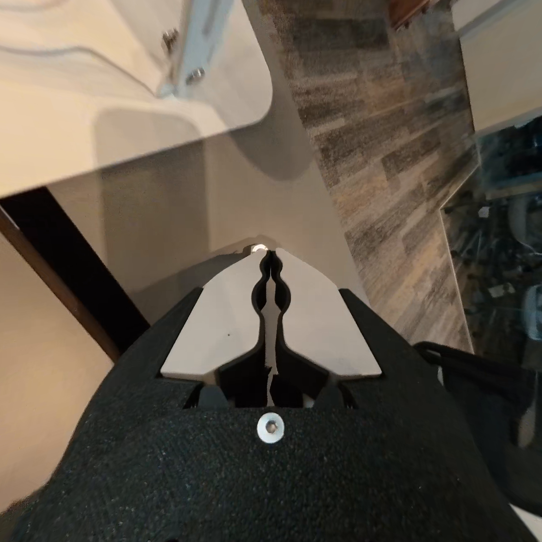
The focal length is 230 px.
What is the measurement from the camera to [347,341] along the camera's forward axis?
0.235 ft

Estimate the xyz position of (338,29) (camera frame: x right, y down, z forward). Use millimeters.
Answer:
(354, -1273, 1199)

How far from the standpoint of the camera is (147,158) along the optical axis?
0.369ft

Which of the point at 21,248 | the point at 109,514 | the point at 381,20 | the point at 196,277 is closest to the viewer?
the point at 109,514

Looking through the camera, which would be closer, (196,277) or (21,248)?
(21,248)

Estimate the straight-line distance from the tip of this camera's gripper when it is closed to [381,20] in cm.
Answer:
213.5

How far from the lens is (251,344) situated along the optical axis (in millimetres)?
71

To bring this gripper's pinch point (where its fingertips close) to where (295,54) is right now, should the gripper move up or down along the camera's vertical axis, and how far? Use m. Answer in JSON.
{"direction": "up", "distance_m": 0.973}

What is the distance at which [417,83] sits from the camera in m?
1.707

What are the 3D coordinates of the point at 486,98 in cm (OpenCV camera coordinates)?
(215.4, -172.5, 227.2)

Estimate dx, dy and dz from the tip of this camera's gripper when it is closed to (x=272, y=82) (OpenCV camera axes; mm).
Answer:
(1, -118, 13)

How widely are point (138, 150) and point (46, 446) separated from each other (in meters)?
0.132

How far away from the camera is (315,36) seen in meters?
1.104

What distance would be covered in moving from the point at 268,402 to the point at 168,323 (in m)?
0.109

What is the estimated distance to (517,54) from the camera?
200.0 centimetres

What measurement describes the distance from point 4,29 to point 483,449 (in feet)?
4.062

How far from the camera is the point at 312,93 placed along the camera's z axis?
1.096 meters

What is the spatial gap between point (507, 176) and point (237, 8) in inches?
165.60

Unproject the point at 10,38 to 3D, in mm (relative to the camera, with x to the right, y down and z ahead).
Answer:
(-92, -83, 81)

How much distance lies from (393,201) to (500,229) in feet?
3.938

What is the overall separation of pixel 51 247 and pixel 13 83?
2.39 inches

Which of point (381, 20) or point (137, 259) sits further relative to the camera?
point (381, 20)

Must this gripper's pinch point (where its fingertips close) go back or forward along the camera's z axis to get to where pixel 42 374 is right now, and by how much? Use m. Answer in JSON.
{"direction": "back", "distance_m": 0.051}

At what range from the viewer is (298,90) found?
104.5 centimetres

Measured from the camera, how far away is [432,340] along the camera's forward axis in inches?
72.99

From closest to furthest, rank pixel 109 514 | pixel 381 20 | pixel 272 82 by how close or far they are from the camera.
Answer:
pixel 109 514, pixel 272 82, pixel 381 20
